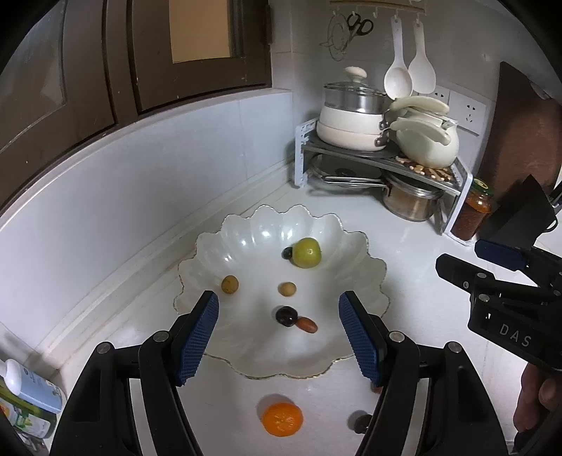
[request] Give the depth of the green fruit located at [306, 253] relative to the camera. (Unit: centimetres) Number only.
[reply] 33
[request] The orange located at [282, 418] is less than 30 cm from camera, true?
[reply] yes
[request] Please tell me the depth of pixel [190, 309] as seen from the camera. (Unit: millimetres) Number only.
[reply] 243
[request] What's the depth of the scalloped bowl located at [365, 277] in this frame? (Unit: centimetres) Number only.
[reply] 29
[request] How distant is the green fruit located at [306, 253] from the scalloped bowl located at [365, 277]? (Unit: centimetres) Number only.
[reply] 10
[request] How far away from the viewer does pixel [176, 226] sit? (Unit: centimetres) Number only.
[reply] 36
